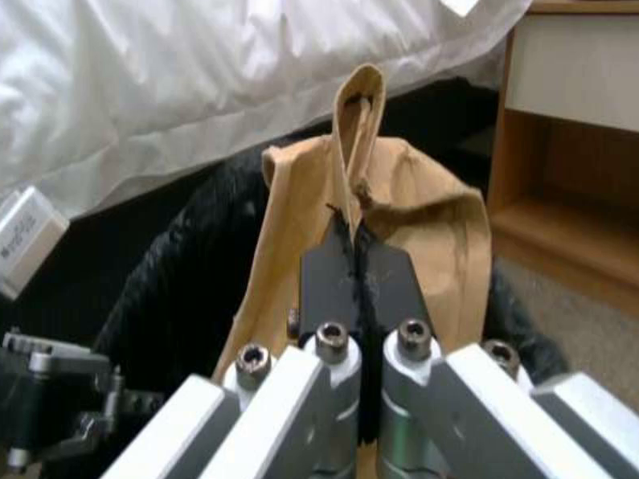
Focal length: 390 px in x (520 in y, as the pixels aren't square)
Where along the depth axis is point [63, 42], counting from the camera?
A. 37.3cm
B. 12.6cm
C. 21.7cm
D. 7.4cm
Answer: A. 37.3cm
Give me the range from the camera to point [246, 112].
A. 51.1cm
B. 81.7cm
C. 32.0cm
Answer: A. 51.1cm
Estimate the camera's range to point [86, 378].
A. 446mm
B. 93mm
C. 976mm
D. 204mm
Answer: D. 204mm
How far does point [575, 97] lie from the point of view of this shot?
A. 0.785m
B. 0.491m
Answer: A. 0.785m
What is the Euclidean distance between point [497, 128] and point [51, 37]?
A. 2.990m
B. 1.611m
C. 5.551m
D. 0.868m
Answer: D. 0.868m
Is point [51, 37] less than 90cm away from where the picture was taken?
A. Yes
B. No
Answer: A. Yes
